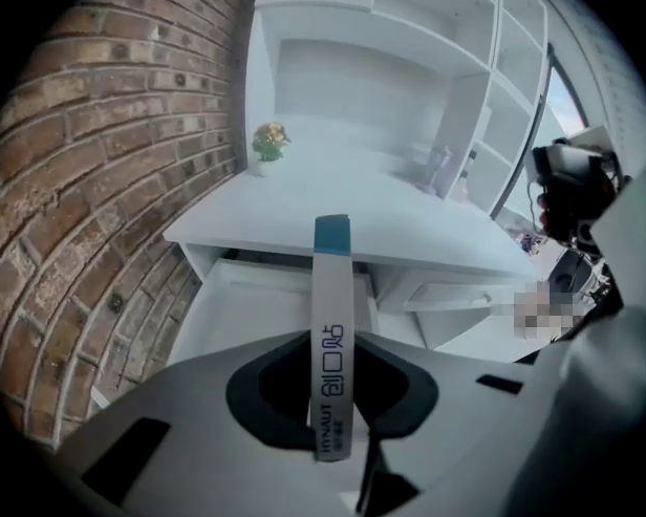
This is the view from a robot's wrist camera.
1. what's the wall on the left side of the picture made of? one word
brick
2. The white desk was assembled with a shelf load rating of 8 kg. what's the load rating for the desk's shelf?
The shelf is rated for 8 kg.
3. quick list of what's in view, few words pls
desk, shelves, drawers, potted flowers, brick wall, gripper
4. Can you tell how far the open drawer at <251, 301> is from the camera, in inches?
The open drawer at <251, 301> sits about 13.4 inches away.
5. Tell me the distance from the viewpoint to the point at <331, 293>. Use inches.
The depth is 3.3 inches.
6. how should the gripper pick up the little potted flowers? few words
gently, by the pot
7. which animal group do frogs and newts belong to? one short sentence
Frogs and newts are amphibians.
